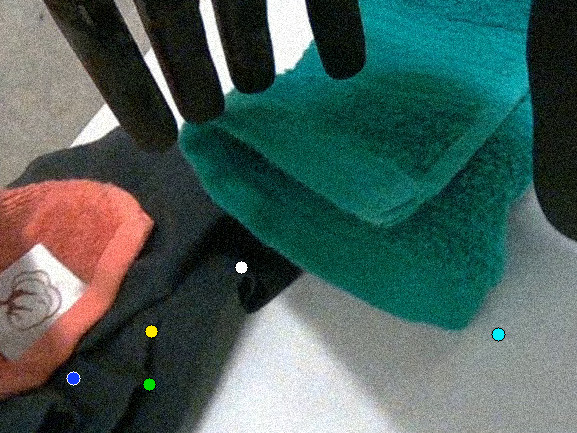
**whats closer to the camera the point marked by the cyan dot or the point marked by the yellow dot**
The point marked by the cyan dot is closer.

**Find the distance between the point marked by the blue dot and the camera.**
About 10 inches.

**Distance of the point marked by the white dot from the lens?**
Somewhere near 9 inches.

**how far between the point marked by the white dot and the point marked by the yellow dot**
They're about 2 inches apart.

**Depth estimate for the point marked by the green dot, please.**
Its depth is about 9 inches.

